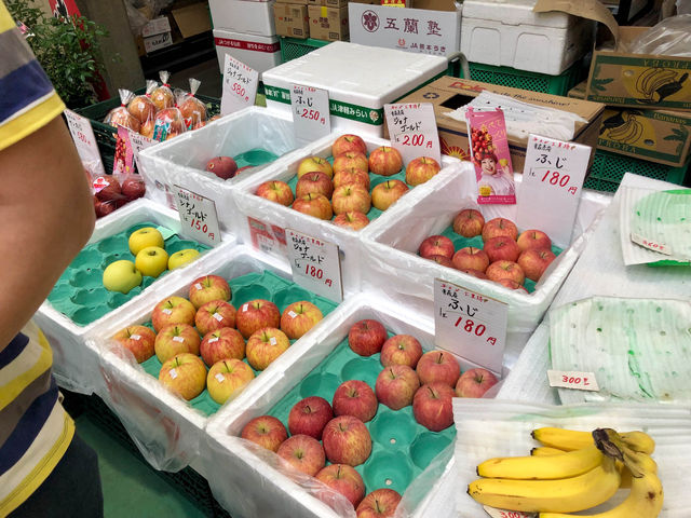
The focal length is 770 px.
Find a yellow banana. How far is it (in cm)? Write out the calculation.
Location: (550, 491)
Endpoints: (473, 498), (618, 486)
Span in pixels = √((618 − 473)² + (498 − 486)²) = 145 px
True span ≈ 19.9 cm
Depth = focal length × true span ÷ span in pixels = 770 × 19.9 ÷ 145 = 105.7 cm
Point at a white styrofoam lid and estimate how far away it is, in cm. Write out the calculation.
Location: (357, 71)
Endpoints: (262, 76), (446, 67)
Span in pixels = √((446 − 262)² + (76 − 67)²) = 184 px
True span ≈ 48.8 cm
Depth = focal length × true span ÷ span in pixels = 770 × 48.8 ÷ 184 = 204.2 cm
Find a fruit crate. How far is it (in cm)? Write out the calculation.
Location: (108, 130)
Endpoints: (94, 131), (219, 99)
Span in pixels = √((219 − 94)² + (131 − 99)²) = 129 px
True span ≈ 38.1 cm
Depth = focal length × true span ÷ span in pixels = 770 × 38.1 ÷ 129 = 227.4 cm
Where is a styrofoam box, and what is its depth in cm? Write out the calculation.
Location: (420, 272)
Endpoints: (362, 248), (573, 263)
Span in pixels = √((573 − 362)² + (263 − 248)²) = 212 px
True span ≈ 43.1 cm
Depth = focal length × true span ÷ span in pixels = 770 × 43.1 ÷ 212 = 156.5 cm
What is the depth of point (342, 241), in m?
1.603
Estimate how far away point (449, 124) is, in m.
1.784
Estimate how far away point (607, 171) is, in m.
2.504
